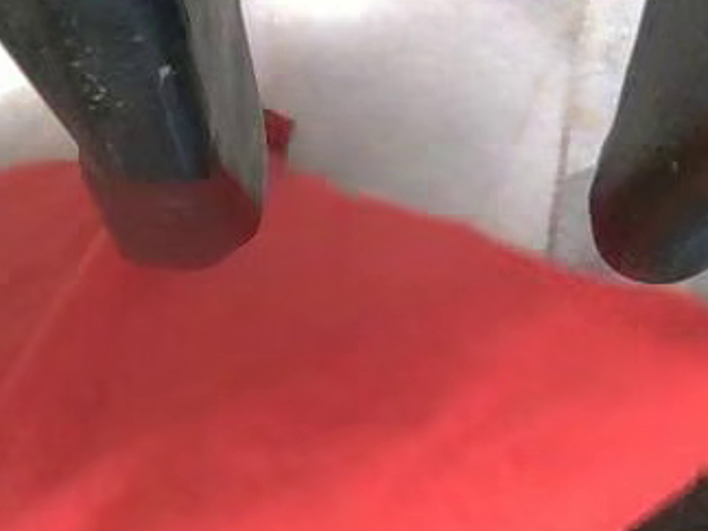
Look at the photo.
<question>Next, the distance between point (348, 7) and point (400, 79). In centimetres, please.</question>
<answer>7.3cm</answer>
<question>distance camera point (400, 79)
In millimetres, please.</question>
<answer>721mm</answer>
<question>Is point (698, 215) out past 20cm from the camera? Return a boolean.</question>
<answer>false</answer>
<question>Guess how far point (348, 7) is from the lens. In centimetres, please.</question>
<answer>69.5cm</answer>
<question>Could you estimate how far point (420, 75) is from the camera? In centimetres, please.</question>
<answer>72.0cm</answer>
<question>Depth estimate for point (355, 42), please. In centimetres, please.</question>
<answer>70.6cm</answer>
